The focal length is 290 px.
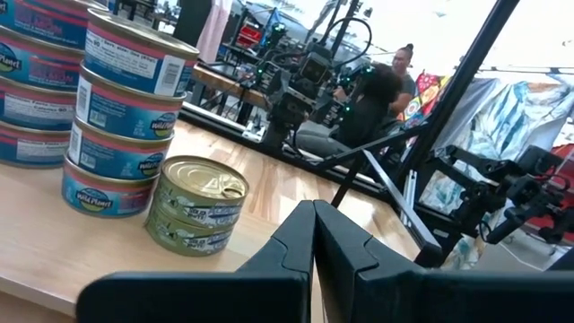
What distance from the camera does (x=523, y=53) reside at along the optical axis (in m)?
3.301

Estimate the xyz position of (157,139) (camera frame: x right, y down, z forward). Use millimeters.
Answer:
(-119, -22, 263)

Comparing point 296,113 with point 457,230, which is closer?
point 296,113

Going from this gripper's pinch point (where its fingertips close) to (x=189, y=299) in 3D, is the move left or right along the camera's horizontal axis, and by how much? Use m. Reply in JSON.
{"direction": "left", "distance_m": 0.022}

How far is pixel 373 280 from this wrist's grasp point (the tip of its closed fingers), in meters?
0.058

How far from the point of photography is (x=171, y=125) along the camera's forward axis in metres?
0.271

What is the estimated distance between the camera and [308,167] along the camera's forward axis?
0.794 meters

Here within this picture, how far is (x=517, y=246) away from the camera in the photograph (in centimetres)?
355.1

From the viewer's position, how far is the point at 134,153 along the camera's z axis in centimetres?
25.4

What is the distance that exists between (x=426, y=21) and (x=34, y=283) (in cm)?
536.8

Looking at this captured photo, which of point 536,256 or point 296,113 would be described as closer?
point 296,113

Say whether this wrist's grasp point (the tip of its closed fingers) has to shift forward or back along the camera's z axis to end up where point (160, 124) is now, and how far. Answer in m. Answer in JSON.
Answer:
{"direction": "forward", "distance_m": 0.148}

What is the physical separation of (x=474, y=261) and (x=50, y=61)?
313.4 cm

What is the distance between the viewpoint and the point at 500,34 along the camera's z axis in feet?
2.234

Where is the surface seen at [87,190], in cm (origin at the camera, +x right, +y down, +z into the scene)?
(-18.1, 2.4, 25.9)

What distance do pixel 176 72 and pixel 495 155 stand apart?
3.549m

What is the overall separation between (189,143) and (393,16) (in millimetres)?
4838

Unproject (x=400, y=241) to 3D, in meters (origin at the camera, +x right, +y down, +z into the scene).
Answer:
(0.237, 0.165, 0.614)

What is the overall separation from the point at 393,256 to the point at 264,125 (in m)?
0.885

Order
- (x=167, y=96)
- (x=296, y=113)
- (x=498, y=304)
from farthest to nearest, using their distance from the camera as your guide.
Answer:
1. (x=296, y=113)
2. (x=167, y=96)
3. (x=498, y=304)

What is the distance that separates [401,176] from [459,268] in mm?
2154

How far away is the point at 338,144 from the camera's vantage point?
202.7 centimetres

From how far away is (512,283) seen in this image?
0.115ft

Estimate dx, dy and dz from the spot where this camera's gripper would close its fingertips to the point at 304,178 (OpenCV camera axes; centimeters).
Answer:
(2.9, 1.6, 62.1)

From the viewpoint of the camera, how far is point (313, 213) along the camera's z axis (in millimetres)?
91

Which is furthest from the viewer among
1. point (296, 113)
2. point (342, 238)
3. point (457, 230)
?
point (457, 230)

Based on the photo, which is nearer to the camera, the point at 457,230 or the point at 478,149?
the point at 457,230
